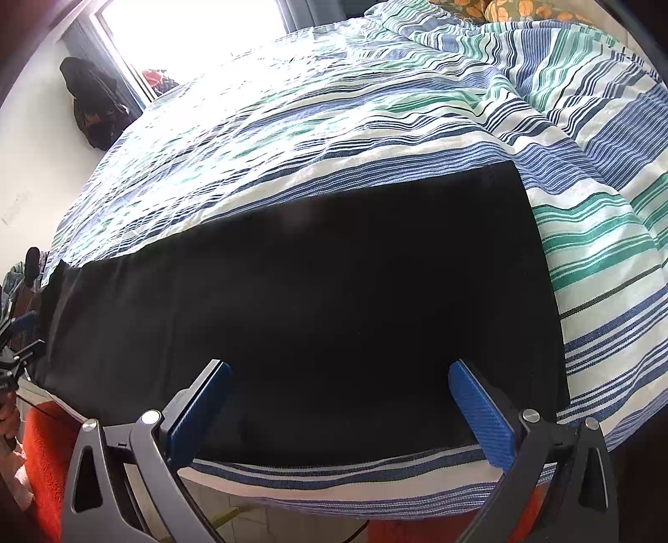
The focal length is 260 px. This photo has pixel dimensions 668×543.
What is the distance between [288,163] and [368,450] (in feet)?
0.66

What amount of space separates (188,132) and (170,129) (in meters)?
0.17

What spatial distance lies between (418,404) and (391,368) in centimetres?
2.0

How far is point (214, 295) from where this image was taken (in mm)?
144

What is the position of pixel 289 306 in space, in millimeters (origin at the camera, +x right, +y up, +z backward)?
(-24, -10, -127)

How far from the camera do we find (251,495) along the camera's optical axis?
9.8cm

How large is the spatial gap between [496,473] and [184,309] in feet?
0.65

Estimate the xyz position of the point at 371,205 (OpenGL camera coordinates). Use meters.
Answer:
(0.019, 0.045, -0.137)

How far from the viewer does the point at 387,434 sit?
0.311 feet

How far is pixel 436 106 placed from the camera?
0.19 m

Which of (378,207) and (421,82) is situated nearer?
(378,207)

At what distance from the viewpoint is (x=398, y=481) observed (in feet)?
0.29

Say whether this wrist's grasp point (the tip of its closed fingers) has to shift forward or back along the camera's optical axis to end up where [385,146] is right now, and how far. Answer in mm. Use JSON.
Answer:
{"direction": "forward", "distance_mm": 38}

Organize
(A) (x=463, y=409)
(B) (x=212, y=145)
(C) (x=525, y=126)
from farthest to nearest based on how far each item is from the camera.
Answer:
(B) (x=212, y=145) → (C) (x=525, y=126) → (A) (x=463, y=409)

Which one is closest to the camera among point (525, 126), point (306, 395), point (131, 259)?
point (306, 395)

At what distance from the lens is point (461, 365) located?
3.52 inches

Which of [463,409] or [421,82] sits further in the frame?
[421,82]

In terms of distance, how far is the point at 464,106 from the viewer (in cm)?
18.1

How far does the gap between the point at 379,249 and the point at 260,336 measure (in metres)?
0.07

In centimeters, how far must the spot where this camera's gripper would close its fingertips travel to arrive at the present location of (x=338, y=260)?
5.0

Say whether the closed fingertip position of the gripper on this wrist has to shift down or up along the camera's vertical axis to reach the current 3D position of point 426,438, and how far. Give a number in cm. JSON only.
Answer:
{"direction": "down", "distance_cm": 2.8}

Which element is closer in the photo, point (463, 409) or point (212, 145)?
point (463, 409)

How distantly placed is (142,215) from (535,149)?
436 mm

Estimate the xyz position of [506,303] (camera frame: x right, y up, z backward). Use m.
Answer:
(0.076, -0.007, -0.098)

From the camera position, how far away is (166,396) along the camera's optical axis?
126mm

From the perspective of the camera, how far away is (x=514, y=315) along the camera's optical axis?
95mm

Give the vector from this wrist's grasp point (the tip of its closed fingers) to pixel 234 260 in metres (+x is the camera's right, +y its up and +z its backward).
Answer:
(-0.065, 0.053, -0.021)
